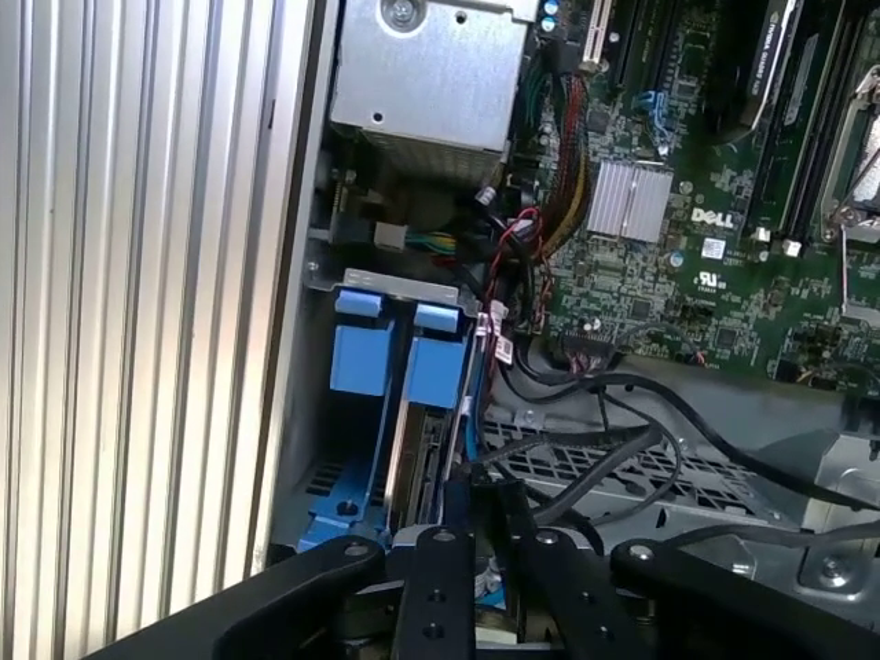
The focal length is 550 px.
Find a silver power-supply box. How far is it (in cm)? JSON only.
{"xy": [429, 69], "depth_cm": 18.8}
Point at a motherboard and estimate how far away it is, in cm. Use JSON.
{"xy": [762, 281], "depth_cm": 34.1}
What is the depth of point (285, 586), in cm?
9.0
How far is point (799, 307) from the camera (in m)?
0.345
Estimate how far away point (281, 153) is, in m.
0.356
